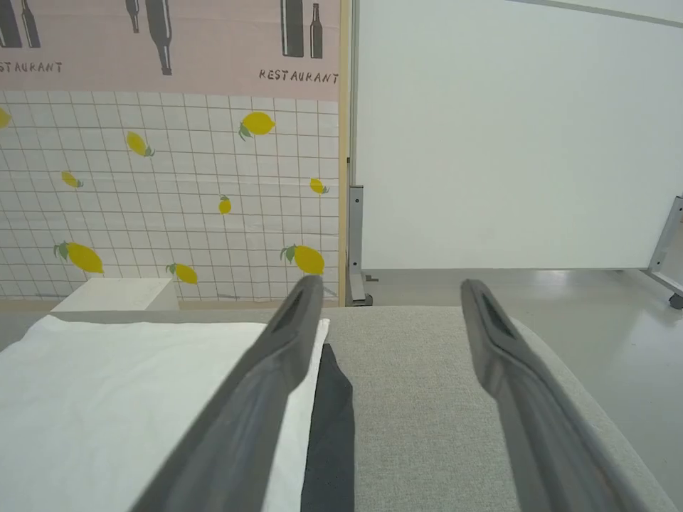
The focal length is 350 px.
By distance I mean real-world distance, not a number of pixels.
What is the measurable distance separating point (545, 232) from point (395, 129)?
0.631m

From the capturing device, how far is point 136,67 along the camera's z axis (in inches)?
31.07

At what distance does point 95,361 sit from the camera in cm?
39.8

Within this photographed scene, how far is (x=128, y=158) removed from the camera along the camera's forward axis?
878 mm

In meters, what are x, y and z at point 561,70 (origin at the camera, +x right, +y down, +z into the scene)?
(0.623, -0.527, 0.920)

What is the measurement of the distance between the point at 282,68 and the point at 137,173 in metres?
0.434

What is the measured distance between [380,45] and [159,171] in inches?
25.27

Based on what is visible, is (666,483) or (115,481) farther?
(666,483)

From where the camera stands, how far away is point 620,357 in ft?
2.941

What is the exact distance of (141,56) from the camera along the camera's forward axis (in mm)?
779

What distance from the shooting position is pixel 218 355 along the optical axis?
0.408m

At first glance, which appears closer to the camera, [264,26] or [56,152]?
[264,26]

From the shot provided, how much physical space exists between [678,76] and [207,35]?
4.268ft

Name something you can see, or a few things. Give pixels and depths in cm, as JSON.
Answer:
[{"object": "white wheeled panel", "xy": [528, 142], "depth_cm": 100.7}, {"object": "garment", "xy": [102, 398], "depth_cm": 35.1}]

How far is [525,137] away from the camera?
3.280 ft

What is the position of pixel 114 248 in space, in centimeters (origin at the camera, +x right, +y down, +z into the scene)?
(-60.1, -1.9, 98.4)

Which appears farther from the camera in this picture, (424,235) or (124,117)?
(424,235)

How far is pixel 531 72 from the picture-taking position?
92.5 cm
